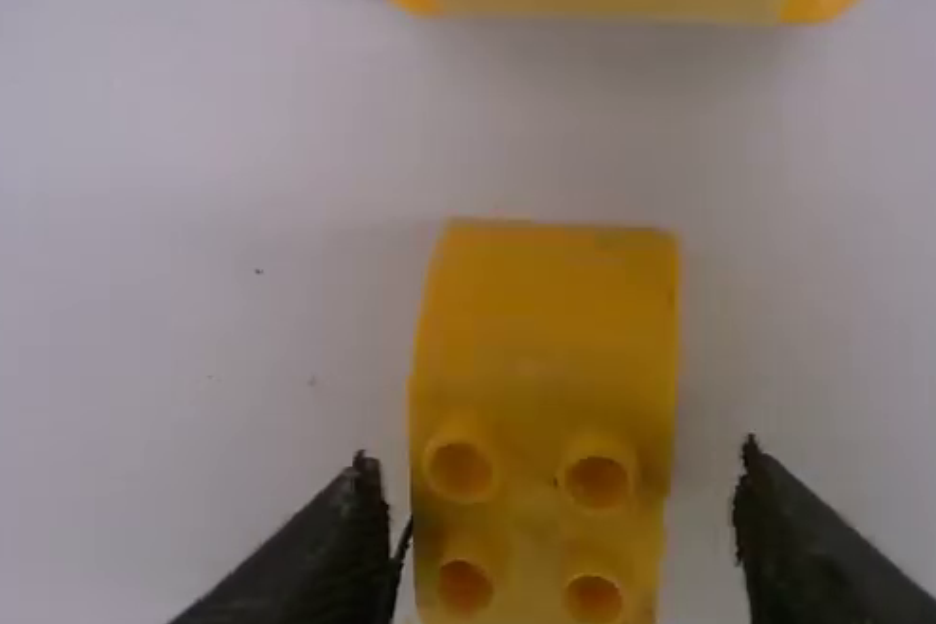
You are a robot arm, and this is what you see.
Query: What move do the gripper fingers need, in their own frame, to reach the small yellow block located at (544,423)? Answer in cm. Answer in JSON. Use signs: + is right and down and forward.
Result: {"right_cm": -0.1, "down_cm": -1.7, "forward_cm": -0.6}
